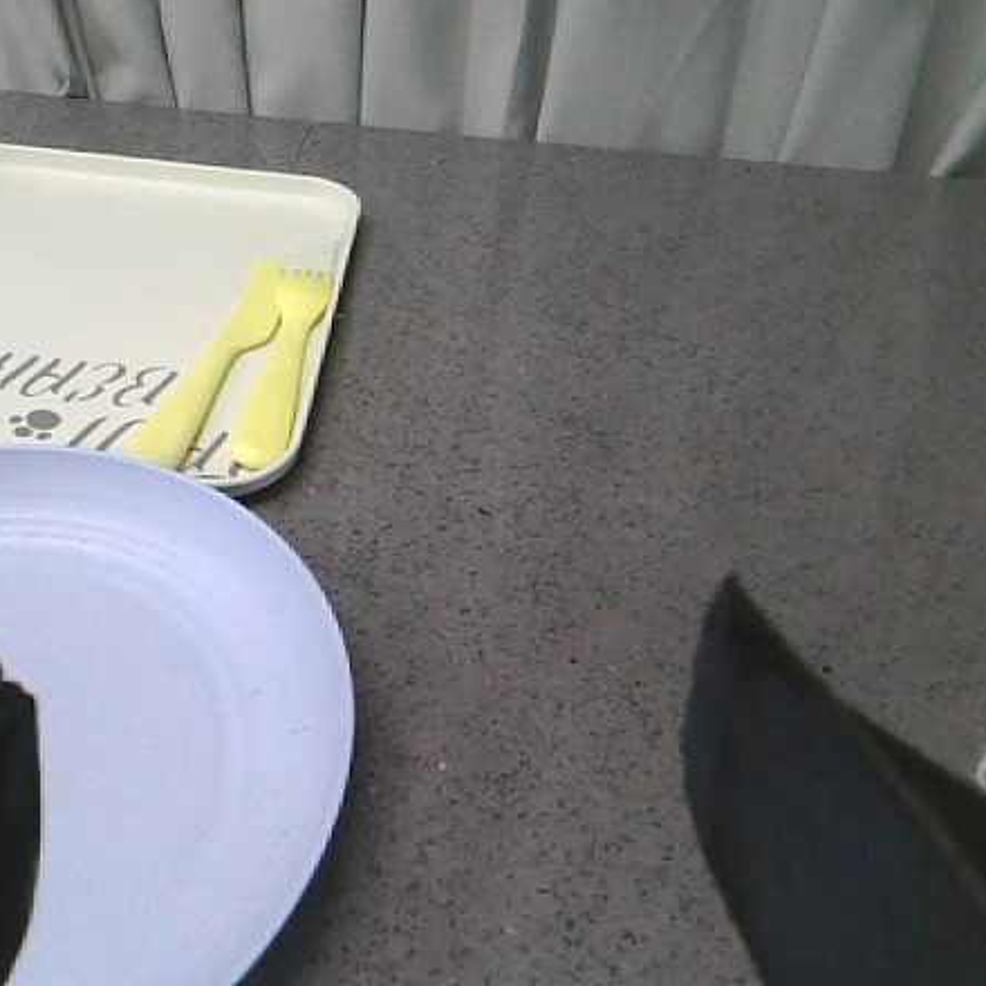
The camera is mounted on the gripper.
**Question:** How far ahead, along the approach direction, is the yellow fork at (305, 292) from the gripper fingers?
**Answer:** 15.9 inches

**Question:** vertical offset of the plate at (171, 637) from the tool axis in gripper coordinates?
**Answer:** down 4.7 inches

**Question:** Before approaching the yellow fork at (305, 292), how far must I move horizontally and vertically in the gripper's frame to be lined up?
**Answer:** left 0.7 inches, down 2.1 inches

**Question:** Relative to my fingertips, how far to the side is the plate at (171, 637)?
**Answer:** left 2.2 inches

